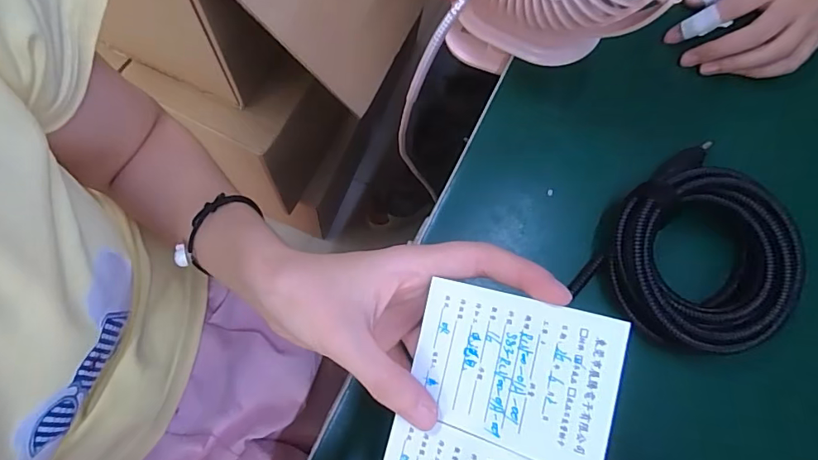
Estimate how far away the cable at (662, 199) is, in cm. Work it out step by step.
Endpoints: (608, 209), (793, 310)
True size ≈ 14.7 cm
Apparent size = √((793 - 608)² + (310 - 209)²) = 211 px
Focal length ≈ 480 px
Distance from the camera = focal length · true size / apparent size = 480 · 14.7 / 211 = 33.4 cm
